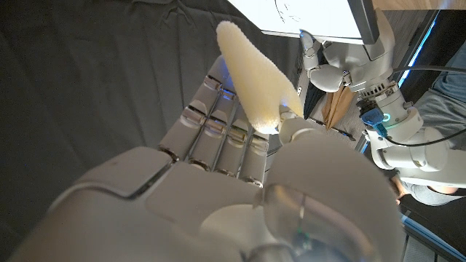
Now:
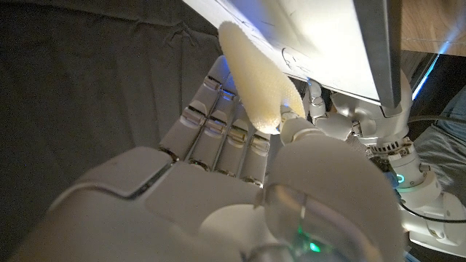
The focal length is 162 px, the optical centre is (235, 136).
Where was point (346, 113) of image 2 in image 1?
[338, 65]
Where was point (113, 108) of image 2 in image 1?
[117, 90]
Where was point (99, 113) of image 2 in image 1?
[104, 96]
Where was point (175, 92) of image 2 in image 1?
[175, 72]
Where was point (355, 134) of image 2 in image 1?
[346, 83]
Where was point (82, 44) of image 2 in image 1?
[82, 26]
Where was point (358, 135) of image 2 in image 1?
[349, 83]
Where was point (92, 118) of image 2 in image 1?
[98, 102]
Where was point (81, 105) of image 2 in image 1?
[87, 89]
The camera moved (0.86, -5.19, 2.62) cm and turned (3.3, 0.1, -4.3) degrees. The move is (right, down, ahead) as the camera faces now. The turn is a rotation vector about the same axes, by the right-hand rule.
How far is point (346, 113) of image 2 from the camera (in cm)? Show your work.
Match in image 1: (338, 65)
Lens distortion: small, but non-square pixels can throw off triangulation
Depth ≈ 27.1 cm
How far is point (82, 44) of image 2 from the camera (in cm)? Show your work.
Match in image 1: (82, 26)
Lens distortion: small, but non-square pixels can throw off triangulation
Depth ≈ 40.5 cm
